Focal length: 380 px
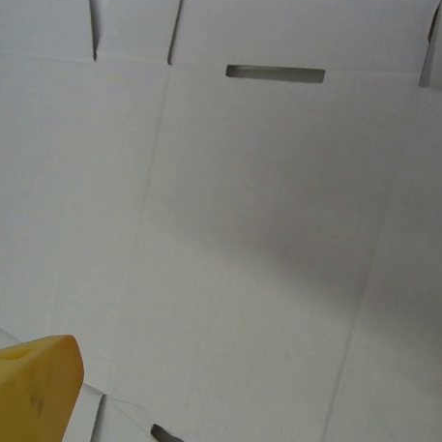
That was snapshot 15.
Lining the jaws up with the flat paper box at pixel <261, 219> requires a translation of 0.002 m left and 0.009 m up.
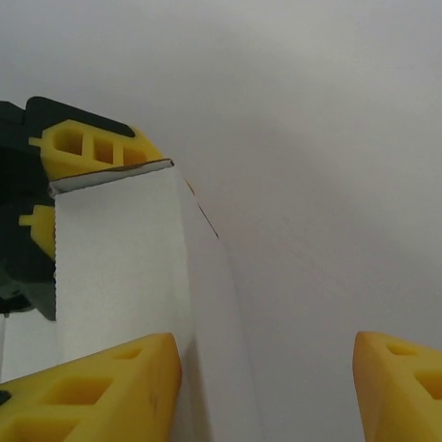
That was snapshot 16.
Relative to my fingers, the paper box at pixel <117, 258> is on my left.
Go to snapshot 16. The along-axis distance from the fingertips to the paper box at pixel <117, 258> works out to 0.027 m.
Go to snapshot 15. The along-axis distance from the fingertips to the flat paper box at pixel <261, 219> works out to 0.053 m.
